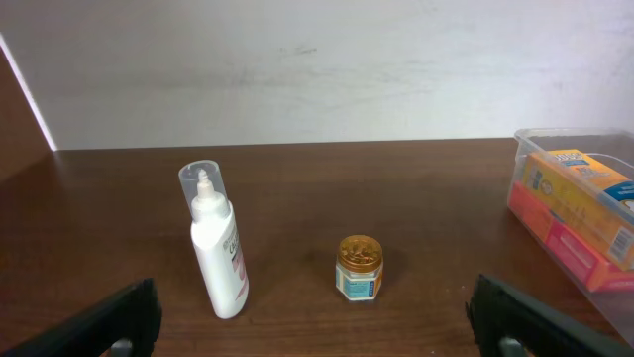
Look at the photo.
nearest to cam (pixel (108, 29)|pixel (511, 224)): Pixel (511, 224).
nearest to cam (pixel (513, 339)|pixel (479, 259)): Pixel (513, 339).
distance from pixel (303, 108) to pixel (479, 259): 39.2 cm.
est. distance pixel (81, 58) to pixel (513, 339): 72.2 cm.
